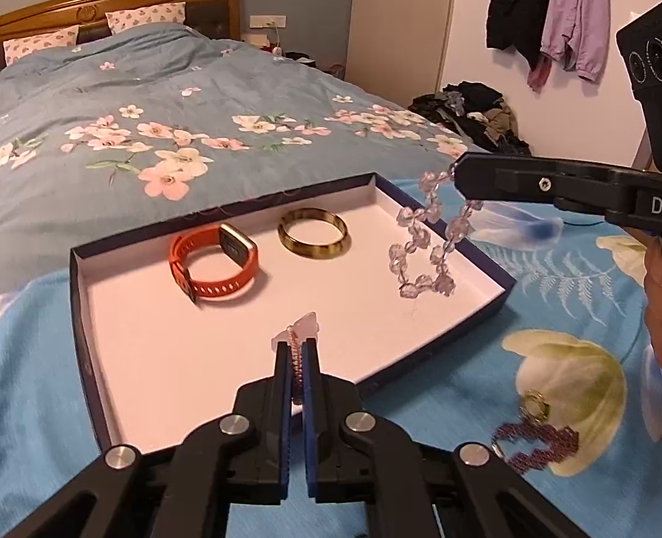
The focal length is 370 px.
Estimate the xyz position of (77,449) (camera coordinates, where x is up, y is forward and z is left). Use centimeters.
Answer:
(-10.4, 15.1, 13.9)

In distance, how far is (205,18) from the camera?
1.650 meters

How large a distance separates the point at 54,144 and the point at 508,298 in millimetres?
729

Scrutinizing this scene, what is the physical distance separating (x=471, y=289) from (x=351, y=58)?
2602 millimetres

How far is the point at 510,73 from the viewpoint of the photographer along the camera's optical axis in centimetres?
146.5

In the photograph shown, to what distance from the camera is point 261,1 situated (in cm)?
185.7

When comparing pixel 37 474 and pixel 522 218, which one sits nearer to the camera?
pixel 37 474

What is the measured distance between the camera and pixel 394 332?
0.839ft

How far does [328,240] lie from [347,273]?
0.043 meters

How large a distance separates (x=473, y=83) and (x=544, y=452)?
1.832m

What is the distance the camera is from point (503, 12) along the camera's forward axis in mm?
1241

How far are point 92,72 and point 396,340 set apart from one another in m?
1.508

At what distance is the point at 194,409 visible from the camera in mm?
190

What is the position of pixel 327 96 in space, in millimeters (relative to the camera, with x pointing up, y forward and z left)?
(520, 1028, 2)

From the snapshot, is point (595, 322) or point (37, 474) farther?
point (595, 322)

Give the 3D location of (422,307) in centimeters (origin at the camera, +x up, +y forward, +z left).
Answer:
(-3.0, 27.9, -7.2)

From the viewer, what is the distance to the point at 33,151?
1.579 feet

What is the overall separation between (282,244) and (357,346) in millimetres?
117

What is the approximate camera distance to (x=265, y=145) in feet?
2.171

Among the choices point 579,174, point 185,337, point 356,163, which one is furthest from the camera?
point 356,163

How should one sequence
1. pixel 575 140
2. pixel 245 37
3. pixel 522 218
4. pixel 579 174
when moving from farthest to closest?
pixel 245 37 > pixel 575 140 > pixel 522 218 > pixel 579 174

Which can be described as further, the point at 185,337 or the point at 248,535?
the point at 185,337

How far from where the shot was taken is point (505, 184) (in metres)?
0.138
